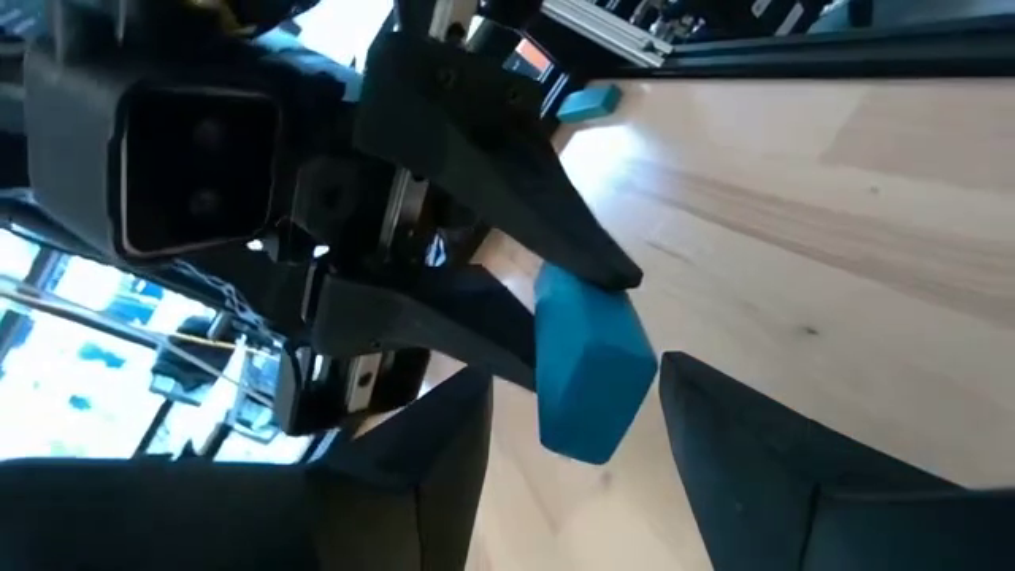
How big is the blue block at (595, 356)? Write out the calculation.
Real size ≈ 3.6 cm
Edge pixels: (594, 286), (598, 464)
Size in the image = √((598 − 594)² + (464 − 286)²) = 178 px
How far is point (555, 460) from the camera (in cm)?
29.8
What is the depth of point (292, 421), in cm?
17.0
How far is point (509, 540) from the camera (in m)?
0.298
